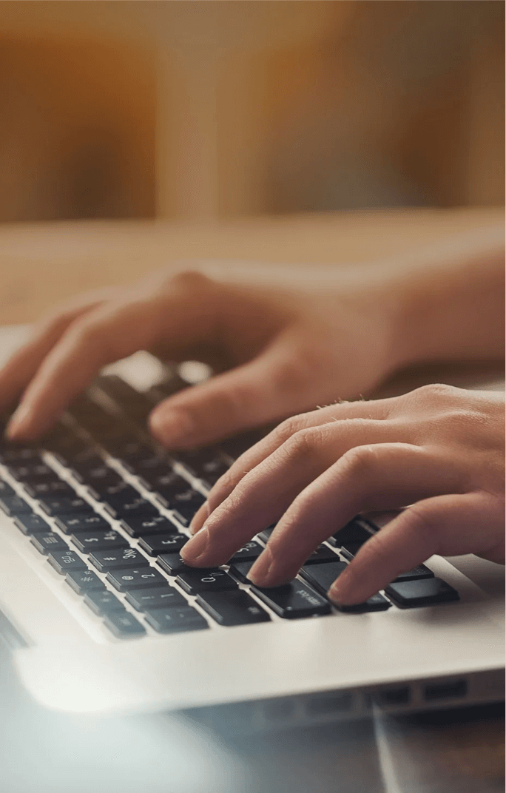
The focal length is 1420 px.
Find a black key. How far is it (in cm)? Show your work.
Pixel: (294, 601)
Endpoints: (254, 593), (329, 606)
Span in the image = sqrt((329 - 254)**2 + (606 - 593)**2) = 76 px
True span ~ 2.3 cm
Depth = focal length * true span / span in the image = 1420 * 2.3 / 76 = 43.0 cm
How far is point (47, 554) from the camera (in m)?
0.48
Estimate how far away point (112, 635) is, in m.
0.42
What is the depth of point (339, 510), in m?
0.44
